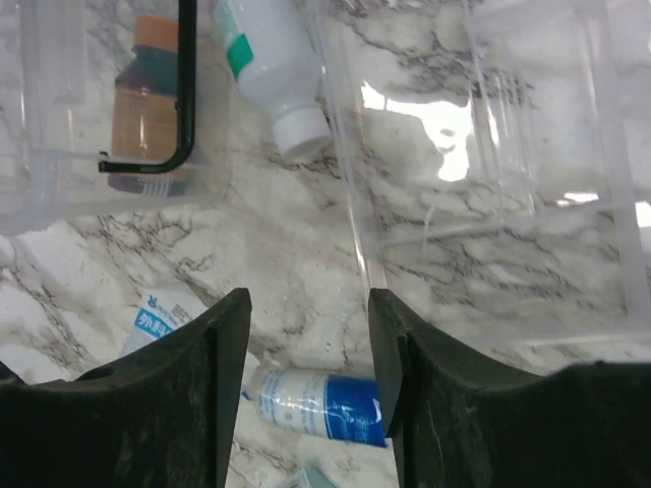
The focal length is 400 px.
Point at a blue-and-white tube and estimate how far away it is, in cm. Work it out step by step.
Position in the image: (326, 402)
Endpoints: (312, 434), (322, 371)
Size in the image = √((322 − 312)² + (434 − 371)²) = 64 px
Actual size ≈ 3.4 cm
Depth = focal length × actual size ÷ size in the image = 400 × 3.4 ÷ 64 = 21.2 cm
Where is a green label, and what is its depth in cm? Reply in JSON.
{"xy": [240, 55], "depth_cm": 19.4}
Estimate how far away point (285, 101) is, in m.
0.196
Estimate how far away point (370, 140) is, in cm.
22.0
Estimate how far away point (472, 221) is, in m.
0.206
